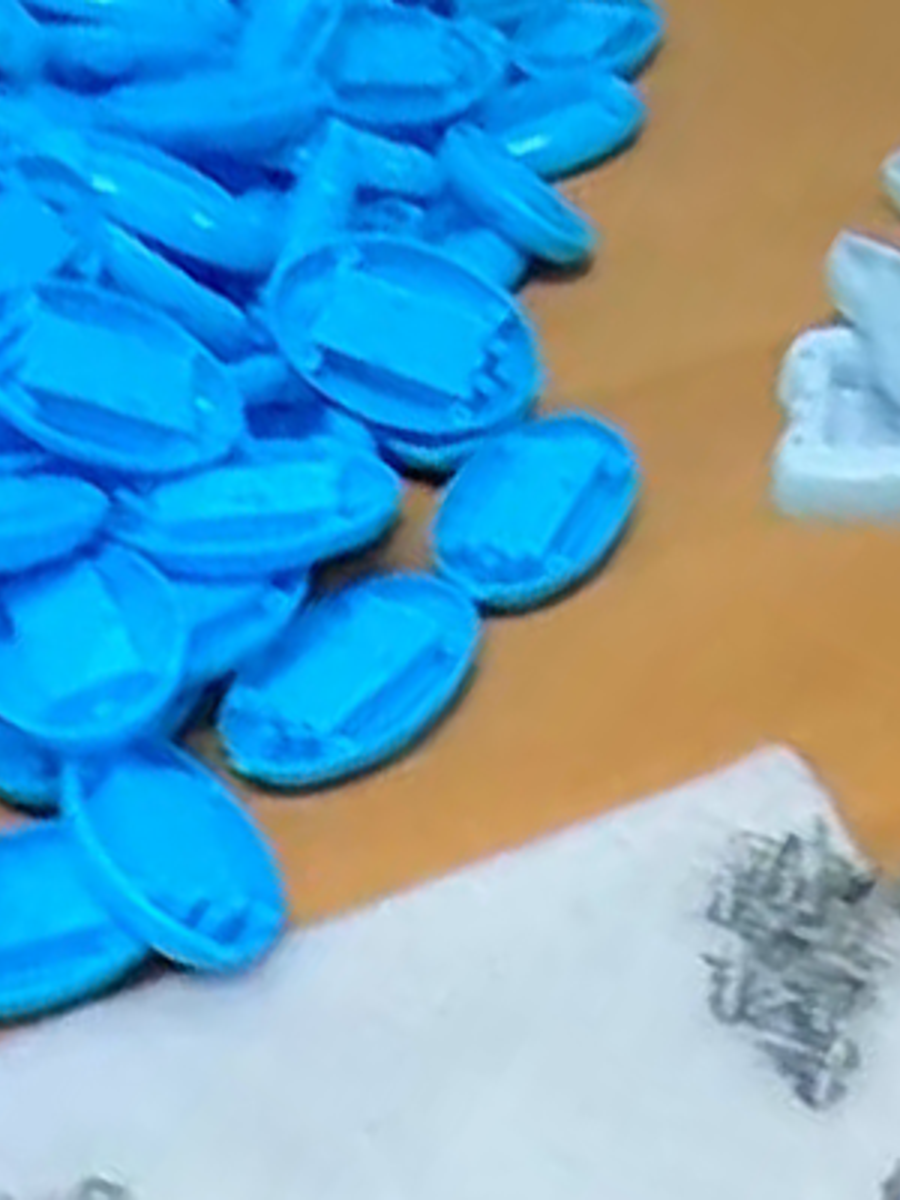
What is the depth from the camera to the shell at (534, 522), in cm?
64.2
